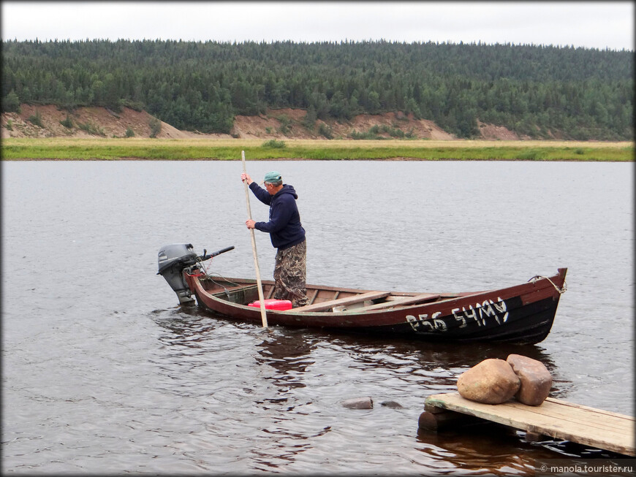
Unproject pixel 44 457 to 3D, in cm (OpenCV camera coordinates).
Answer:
(-283, 227, 859)

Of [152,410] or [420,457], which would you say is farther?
[152,410]

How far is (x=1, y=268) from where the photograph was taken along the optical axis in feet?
69.8

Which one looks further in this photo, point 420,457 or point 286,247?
point 286,247

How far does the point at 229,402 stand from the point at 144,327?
484cm

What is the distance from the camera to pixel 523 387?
29.0 feet

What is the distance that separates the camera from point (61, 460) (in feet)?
27.9

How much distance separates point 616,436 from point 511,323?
4.47 m

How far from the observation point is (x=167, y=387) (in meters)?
10.9

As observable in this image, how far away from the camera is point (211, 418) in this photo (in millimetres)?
9758

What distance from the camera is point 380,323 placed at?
13125 mm

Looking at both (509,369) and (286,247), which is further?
(286,247)

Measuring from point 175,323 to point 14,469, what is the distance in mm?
6733

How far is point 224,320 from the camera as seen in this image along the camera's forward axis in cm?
1517

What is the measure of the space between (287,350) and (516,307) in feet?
11.6

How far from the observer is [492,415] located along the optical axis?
27.9 feet

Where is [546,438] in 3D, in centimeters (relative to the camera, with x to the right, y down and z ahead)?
(241, 212, 877)

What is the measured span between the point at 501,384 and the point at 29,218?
28.0 metres

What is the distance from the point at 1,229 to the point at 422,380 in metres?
23.0

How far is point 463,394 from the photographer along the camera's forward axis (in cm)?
894

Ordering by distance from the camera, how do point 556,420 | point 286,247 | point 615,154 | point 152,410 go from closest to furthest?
1. point 556,420
2. point 152,410
3. point 286,247
4. point 615,154

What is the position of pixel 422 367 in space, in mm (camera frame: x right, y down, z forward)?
(1491, 1839, 11797)

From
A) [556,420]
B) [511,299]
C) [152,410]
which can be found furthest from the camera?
[511,299]
